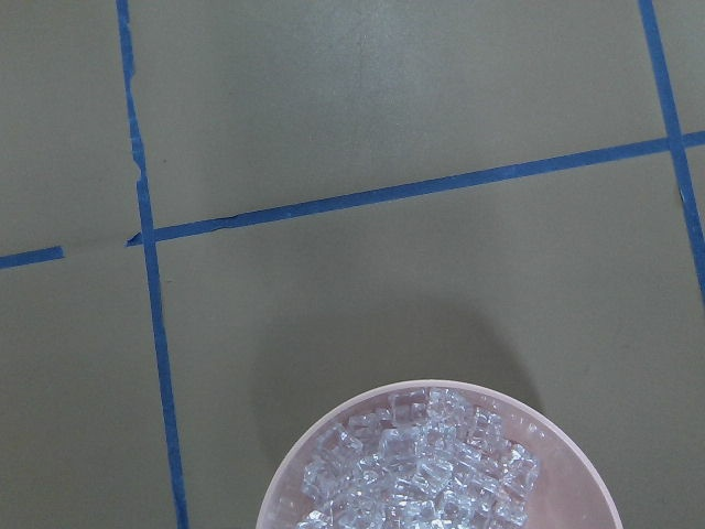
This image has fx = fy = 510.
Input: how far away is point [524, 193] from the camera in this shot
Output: 0.38 m
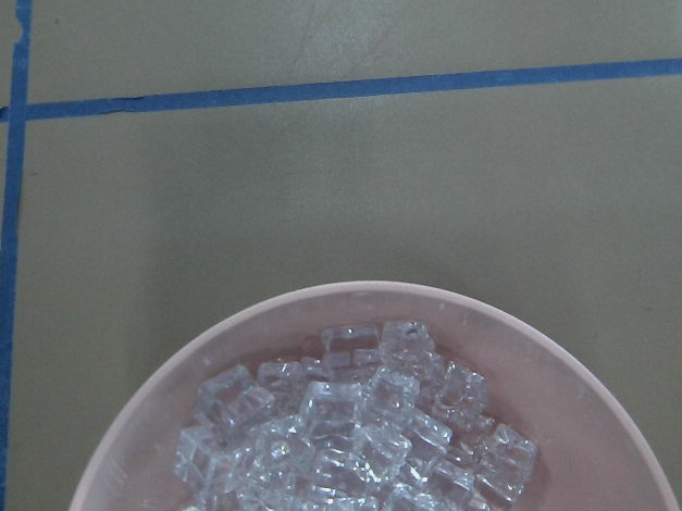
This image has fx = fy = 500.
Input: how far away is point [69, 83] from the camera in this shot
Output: 0.29 m
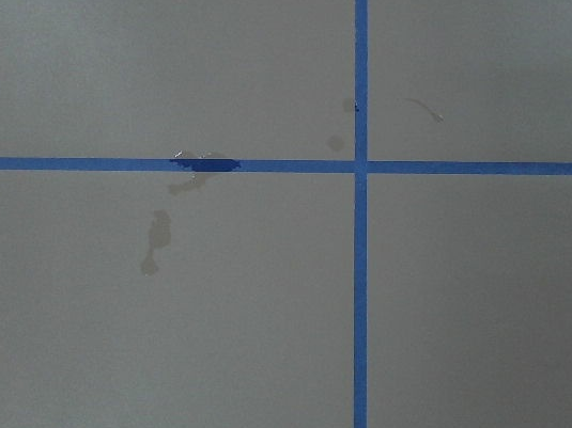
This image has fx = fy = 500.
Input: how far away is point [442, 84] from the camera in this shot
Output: 0.39 m
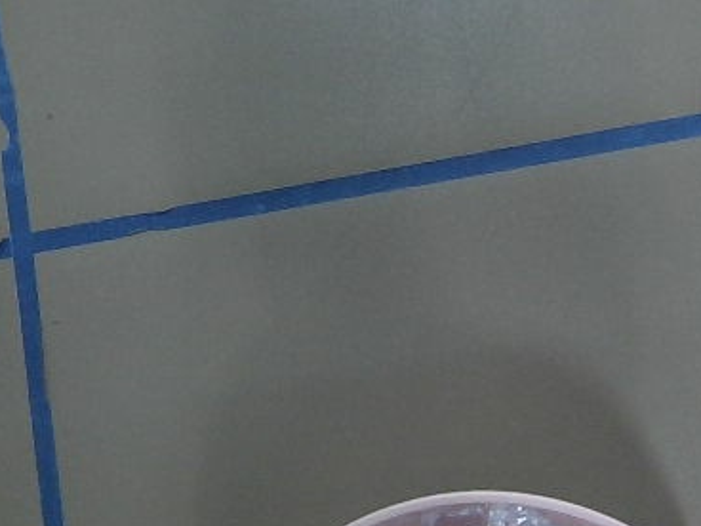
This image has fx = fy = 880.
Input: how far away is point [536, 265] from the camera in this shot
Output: 0.38 m
